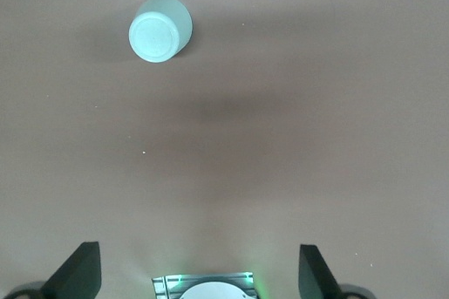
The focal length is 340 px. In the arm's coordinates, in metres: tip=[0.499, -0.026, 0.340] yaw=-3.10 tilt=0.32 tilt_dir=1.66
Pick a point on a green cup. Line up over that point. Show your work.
Green cup: pixel (160, 30)
Going straight down, the gripper lands at: (210, 69)
Offset right in the image ≈ -0.052 m
Offset up in the image ≈ 0.068 m
Image right, in the arm's axes = (cos(yaw), sin(yaw)) = (cos(-3.10), sin(-3.10)) = (-0.999, -0.042)
Image up, in the arm's axes = (-sin(yaw), cos(yaw)) = (0.042, -0.999)
Move = offset right × image right + offset up × image up = -0.052 × (-0.999, -0.042) + 0.068 × (0.042, -0.999) = (0.055, -0.066) m
New position = tip + move = (0.499, -0.026) + (0.055, -0.066) = (0.554, -0.092) m
Length of the move = √(0.055² + (-0.066)²) = 0.086 m
Lined up already (within 0.02 m)? 0.086 ≥ 0.02, so no
